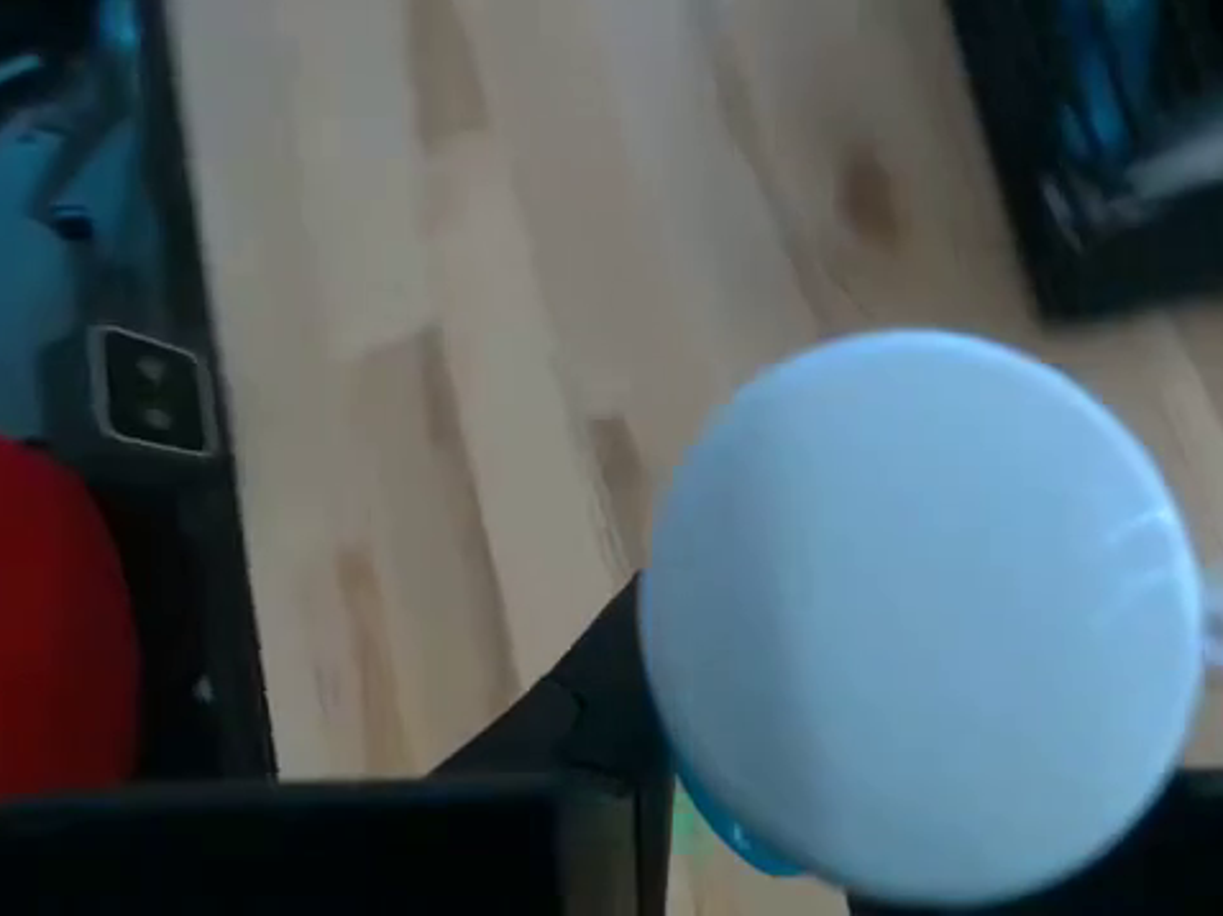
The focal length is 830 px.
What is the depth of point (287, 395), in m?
0.31
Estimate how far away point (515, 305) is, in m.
0.29
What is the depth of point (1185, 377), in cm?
23.2
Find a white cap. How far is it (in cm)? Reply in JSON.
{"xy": [922, 579], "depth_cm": 4.6}
